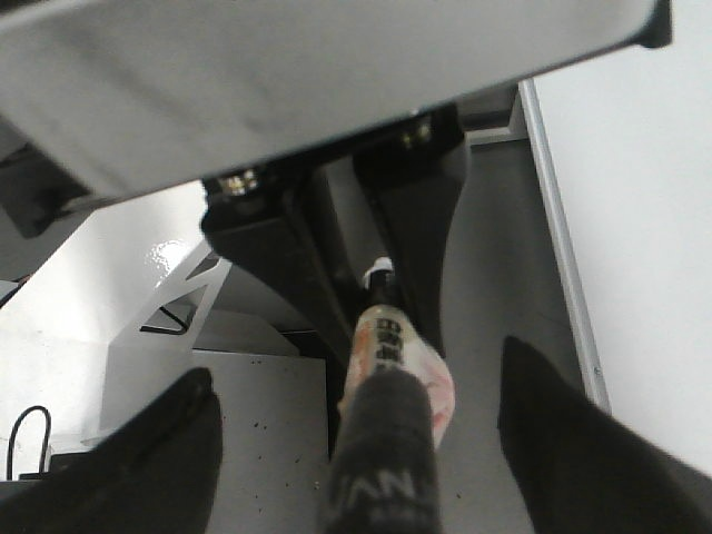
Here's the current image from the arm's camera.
more distant: the spot at pixel column 115, row 197 or the spot at pixel column 641, row 240:
the spot at pixel column 641, row 240
more distant: the spot at pixel column 326, row 284 or the spot at pixel column 576, row 122:
the spot at pixel column 576, row 122
the spot at pixel column 115, row 197 / the spot at pixel column 581, row 148 distance:
45.3 cm
depth to the spot at pixel column 473, row 58:
5.6 cm
